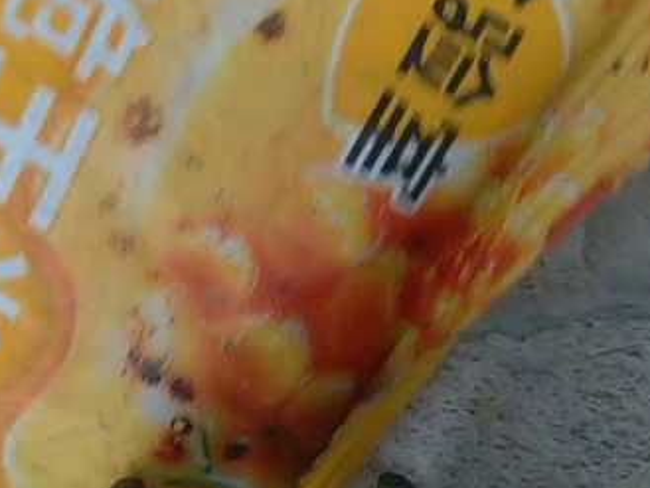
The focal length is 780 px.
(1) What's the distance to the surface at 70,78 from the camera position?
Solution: about 90 millimetres
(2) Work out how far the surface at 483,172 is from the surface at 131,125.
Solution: about 41 millimetres
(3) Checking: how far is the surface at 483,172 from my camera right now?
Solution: about 88 millimetres
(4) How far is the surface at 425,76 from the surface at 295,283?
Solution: about 28 millimetres
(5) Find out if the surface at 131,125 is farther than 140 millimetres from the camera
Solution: no
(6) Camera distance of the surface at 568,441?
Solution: about 104 millimetres
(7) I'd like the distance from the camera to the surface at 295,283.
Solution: about 91 millimetres
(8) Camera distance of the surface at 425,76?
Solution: about 86 millimetres
